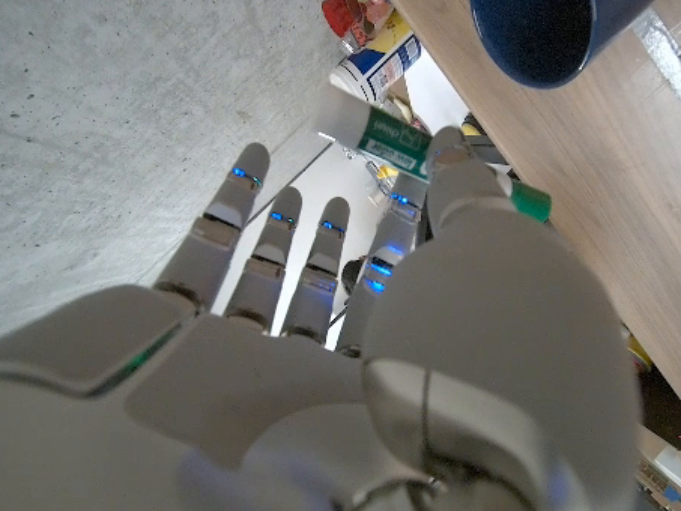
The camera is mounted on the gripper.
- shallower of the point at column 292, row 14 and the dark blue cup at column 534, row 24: dark blue cup at column 534, row 24
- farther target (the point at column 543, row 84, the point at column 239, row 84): point at column 239, row 84
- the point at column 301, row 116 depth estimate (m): 1.370
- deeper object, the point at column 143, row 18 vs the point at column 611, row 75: point at column 143, row 18
